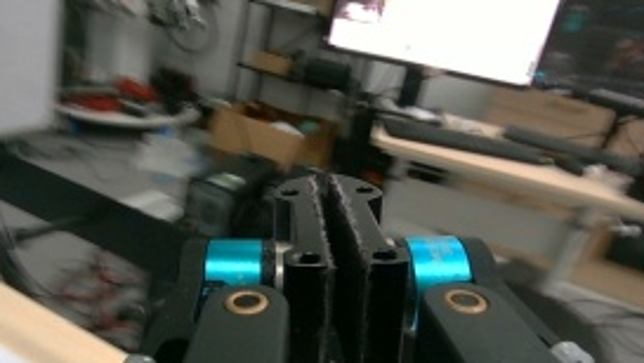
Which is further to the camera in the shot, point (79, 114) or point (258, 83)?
point (258, 83)

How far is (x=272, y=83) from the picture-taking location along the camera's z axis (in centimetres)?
319.0

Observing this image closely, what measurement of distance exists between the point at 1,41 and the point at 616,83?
2.139 metres

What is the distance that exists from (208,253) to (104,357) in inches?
14.83

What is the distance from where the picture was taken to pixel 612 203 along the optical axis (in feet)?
3.996

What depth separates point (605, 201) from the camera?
1.219 meters

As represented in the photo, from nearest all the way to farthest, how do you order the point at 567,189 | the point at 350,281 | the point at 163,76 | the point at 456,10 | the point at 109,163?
the point at 350,281 → the point at 567,189 → the point at 456,10 → the point at 109,163 → the point at 163,76

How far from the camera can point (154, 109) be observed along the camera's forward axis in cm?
278.9

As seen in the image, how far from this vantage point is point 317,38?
315.2 cm

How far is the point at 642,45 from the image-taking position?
1.468 m

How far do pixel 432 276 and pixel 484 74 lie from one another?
1.565 m

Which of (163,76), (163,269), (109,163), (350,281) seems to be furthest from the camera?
(163,76)

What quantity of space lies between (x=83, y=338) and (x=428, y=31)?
1334 millimetres

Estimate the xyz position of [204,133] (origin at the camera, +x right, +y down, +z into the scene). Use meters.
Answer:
(-0.738, -0.300, 3.146)

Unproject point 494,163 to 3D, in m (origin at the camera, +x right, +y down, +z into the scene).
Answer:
(0.416, -0.042, 1.307)

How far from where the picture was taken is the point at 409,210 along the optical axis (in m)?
1.733

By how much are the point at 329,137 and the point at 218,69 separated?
104.8 cm

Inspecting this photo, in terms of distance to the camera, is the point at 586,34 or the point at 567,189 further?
the point at 586,34

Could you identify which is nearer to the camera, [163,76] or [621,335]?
[621,335]

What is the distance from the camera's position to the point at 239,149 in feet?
8.587

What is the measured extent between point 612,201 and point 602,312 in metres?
1.175

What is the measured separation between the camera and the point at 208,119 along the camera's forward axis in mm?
3176

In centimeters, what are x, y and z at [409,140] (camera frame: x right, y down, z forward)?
(21.6, -10.4, 133.7)
